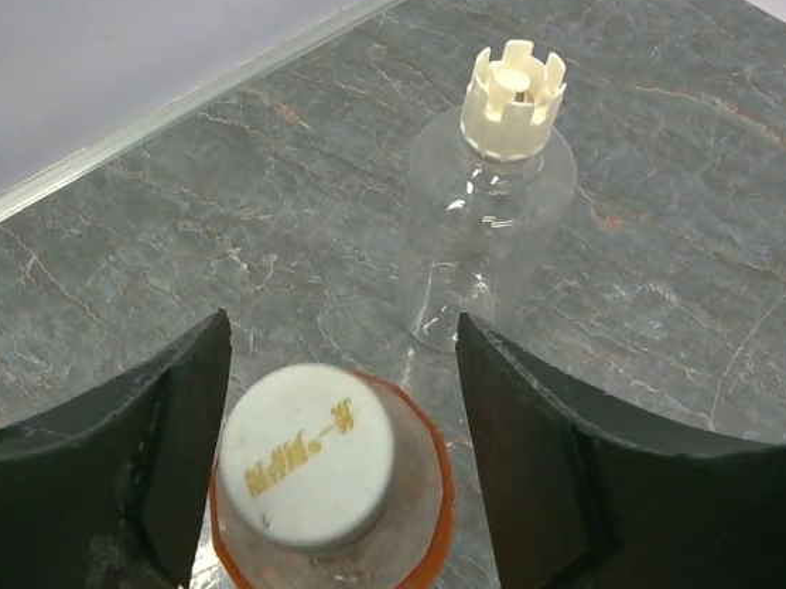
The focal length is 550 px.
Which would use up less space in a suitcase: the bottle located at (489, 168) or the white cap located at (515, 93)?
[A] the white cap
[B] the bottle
[A]
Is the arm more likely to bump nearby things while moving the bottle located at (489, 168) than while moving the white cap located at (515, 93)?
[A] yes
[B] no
[A]
